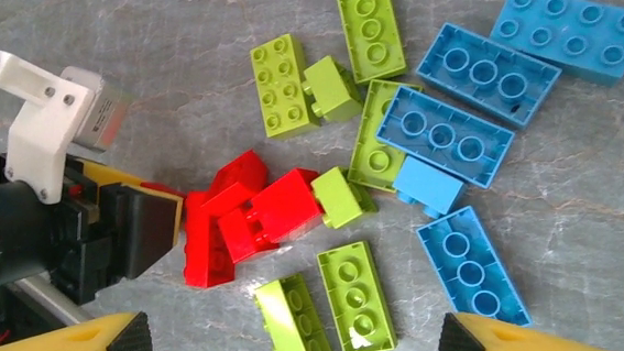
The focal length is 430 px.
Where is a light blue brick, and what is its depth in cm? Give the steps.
Position in the image: (472, 68)
Opposite edges: (472, 105), (501, 46)
Span in pixels = sqrt((501 - 472)**2 + (105 - 46)**2) = 66 px
Actual span ~ 3.4 cm
Distance = focal length * actual span / span in pixels = 430 * 3.4 / 66 = 22.2 cm
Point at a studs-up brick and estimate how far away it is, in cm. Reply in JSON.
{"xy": [590, 39], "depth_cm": 20.7}
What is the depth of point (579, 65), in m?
0.208
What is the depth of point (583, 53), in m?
0.207
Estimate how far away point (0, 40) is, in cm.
47.2
